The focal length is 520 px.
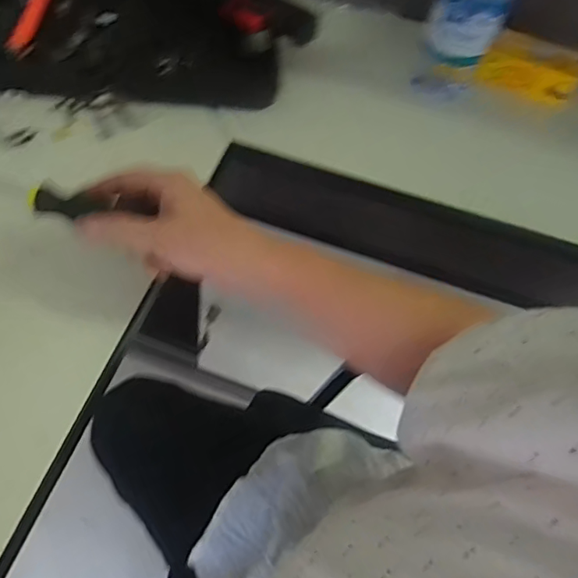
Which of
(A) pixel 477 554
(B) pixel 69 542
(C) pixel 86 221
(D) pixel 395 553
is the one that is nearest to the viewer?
(A) pixel 477 554

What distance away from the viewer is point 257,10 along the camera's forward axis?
0.512 metres

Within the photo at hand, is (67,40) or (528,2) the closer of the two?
(67,40)

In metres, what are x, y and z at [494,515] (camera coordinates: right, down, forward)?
(0.081, 0.091, 0.233)

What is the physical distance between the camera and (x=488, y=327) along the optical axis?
319 millimetres

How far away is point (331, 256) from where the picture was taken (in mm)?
643

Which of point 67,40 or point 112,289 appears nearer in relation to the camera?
point 112,289

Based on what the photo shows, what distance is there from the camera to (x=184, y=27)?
516 mm

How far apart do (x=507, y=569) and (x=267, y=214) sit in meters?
0.477

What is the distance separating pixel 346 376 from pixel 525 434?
0.469 m

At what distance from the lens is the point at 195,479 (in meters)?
0.634

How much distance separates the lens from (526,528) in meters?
0.219

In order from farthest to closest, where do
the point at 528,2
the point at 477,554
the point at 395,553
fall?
the point at 528,2
the point at 395,553
the point at 477,554

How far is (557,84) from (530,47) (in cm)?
4.8

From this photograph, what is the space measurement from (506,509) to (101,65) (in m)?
0.499

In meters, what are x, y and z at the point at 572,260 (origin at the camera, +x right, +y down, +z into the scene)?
(0.248, -0.029, 0.497)

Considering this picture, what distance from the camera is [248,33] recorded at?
50.7cm

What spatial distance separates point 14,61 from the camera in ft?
1.548

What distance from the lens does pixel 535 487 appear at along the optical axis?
0.228m

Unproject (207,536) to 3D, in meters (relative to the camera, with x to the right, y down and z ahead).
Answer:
(-0.084, 0.238, 0.525)

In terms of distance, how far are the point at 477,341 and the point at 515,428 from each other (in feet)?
0.322

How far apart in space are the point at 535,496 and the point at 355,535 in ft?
0.293

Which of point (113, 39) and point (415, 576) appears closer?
point (415, 576)
